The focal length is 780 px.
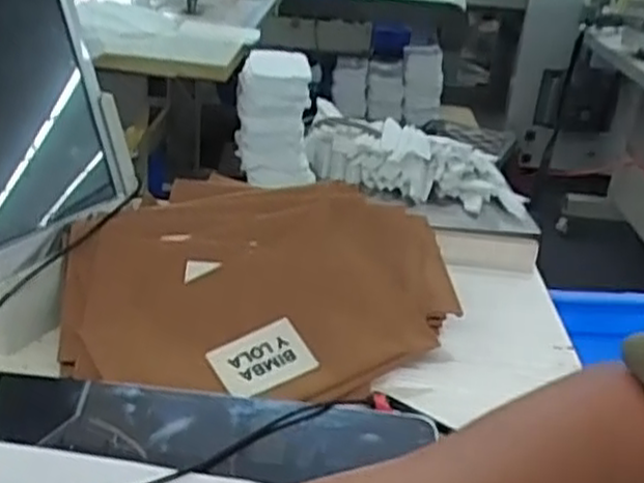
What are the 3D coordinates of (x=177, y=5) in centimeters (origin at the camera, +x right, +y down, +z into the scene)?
(-42.9, -70.2, 230.7)

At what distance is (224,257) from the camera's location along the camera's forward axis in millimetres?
519

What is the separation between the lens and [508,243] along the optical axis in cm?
68.0

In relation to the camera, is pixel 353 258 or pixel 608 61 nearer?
pixel 353 258

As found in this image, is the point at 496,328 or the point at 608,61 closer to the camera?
the point at 496,328

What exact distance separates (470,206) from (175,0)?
118.6 cm

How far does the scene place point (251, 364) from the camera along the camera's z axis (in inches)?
18.90

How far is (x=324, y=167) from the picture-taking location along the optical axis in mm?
1763

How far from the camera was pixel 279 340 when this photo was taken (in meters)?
0.490

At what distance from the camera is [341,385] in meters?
0.485

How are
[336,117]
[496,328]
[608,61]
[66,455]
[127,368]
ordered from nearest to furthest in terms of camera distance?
[66,455], [127,368], [496,328], [336,117], [608,61]

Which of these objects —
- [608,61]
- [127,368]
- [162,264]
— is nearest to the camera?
[127,368]

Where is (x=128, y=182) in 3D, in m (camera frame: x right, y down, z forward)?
(-0.146, -0.044, 0.584)

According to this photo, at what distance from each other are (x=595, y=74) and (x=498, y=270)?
2201mm

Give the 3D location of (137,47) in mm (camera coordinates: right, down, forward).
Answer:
(-466, -491, 1953)

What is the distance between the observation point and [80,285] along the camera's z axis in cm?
49.4

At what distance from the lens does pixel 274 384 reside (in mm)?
476

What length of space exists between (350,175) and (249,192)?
4.006 ft

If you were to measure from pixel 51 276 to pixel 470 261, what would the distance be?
0.341m

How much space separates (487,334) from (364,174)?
121.0cm

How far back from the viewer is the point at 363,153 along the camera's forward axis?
69.61 inches

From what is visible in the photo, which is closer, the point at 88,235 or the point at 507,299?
the point at 88,235

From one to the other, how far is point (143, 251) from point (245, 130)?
1225 mm
